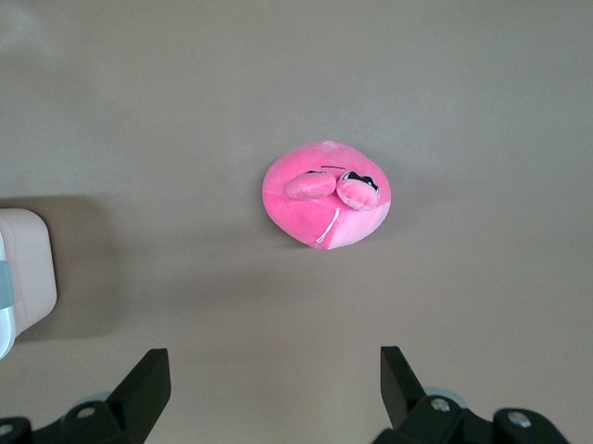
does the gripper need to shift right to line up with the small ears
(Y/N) Y
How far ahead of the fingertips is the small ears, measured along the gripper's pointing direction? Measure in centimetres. 27.5 centimeters more.
